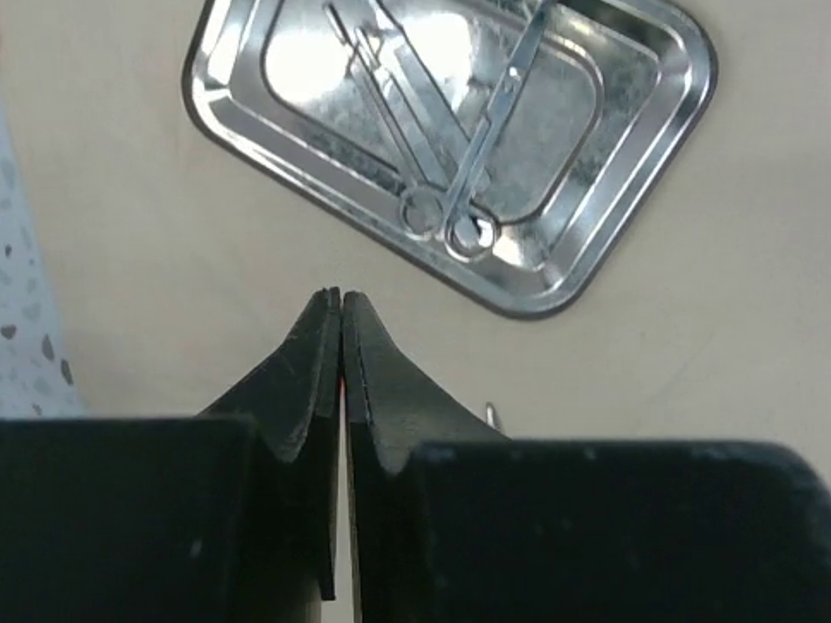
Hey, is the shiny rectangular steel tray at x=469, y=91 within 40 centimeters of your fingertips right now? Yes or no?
yes
